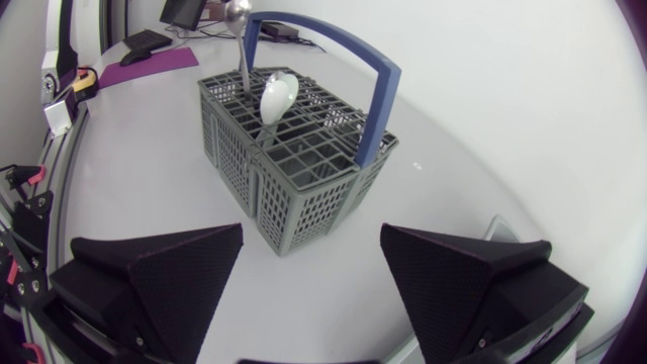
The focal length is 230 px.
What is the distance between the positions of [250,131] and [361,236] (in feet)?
0.628

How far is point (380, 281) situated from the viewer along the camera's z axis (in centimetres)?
24.3

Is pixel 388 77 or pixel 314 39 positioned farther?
pixel 314 39

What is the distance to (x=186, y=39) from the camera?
787 millimetres

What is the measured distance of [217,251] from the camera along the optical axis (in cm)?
8.3

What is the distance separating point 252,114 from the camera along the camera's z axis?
21.4cm

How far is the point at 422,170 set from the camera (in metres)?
0.430

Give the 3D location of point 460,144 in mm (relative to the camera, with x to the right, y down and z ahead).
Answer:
(434, -78, 582)

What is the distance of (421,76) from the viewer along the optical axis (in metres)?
0.632

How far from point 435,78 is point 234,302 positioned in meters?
0.730

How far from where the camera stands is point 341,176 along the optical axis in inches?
7.25

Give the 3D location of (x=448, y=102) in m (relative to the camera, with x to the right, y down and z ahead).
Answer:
(0.401, -0.203, 0.584)

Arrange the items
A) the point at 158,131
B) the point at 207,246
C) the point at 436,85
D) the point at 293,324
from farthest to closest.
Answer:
1. the point at 436,85
2. the point at 158,131
3. the point at 293,324
4. the point at 207,246

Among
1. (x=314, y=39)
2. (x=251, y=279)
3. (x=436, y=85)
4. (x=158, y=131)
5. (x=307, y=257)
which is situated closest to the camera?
(x=251, y=279)

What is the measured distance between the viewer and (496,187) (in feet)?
1.538

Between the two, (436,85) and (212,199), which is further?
(436,85)

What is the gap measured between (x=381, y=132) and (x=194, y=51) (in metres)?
0.809

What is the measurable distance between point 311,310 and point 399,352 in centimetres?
9.9

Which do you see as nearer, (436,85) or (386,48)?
(436,85)

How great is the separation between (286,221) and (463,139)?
0.619 meters

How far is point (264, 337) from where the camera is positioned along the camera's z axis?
17.4cm

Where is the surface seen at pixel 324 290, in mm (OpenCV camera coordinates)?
(10, 130, 224)

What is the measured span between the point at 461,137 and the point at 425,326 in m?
0.670
